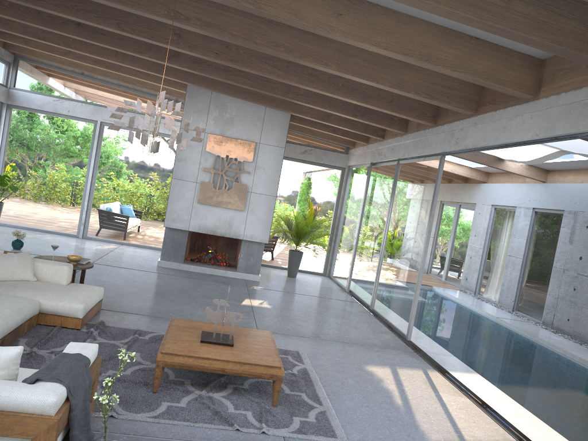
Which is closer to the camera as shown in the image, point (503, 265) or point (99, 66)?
point (99, 66)

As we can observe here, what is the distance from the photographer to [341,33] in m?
4.67

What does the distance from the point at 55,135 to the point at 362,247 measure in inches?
285

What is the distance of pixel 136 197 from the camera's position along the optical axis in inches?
462

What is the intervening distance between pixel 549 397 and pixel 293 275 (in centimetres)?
607

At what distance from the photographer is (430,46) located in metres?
4.79

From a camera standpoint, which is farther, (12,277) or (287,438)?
(12,277)

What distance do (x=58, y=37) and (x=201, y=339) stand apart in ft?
22.0

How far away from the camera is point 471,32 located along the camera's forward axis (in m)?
4.78

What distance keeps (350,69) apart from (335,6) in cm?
129

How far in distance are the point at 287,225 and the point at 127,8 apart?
263 inches

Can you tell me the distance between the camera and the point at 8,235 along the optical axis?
10.2 metres

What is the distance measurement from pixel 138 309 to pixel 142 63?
4.62m

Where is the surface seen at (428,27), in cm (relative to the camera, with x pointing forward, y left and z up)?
(478, -126, 181)

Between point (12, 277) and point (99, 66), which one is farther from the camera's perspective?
point (99, 66)

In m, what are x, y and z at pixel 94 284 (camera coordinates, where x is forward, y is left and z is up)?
(7.44, 2.92, -0.94)

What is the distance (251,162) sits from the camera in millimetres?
9909

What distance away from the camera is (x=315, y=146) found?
12182mm

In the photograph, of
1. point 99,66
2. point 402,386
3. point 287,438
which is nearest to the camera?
point 287,438

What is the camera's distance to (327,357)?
593cm

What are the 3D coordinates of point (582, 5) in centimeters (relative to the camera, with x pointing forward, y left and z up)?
(372, -211, 157)

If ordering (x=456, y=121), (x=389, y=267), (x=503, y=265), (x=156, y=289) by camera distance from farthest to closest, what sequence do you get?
(x=503, y=265) → (x=389, y=267) → (x=156, y=289) → (x=456, y=121)

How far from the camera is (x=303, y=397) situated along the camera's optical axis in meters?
4.59
